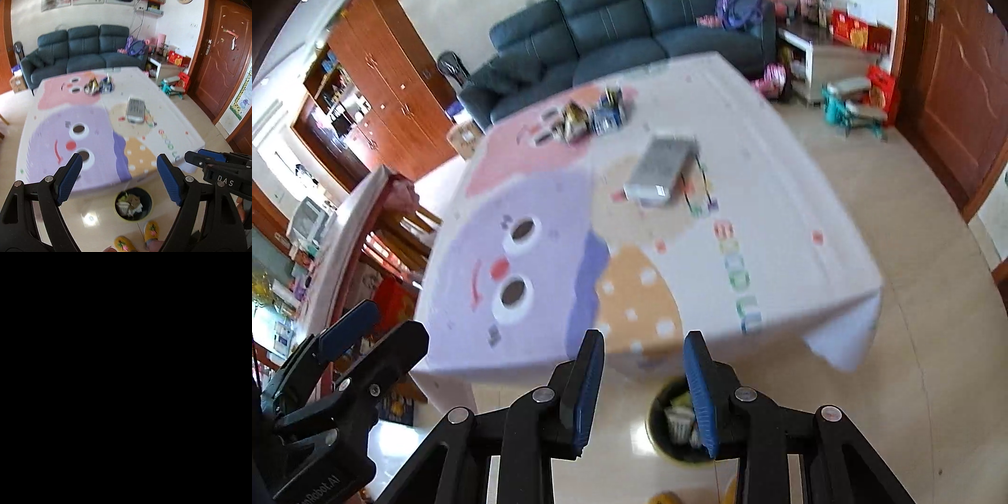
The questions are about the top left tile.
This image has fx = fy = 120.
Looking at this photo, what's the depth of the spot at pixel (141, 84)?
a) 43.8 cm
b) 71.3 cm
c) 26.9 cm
b
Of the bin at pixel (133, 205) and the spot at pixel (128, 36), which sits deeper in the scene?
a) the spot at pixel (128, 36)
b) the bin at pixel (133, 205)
a
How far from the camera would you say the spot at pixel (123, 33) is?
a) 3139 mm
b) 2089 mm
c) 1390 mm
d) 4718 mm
b
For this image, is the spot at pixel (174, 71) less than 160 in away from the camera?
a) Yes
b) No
a
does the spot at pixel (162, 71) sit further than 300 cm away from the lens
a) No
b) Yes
a
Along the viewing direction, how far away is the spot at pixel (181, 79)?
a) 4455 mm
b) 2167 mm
b
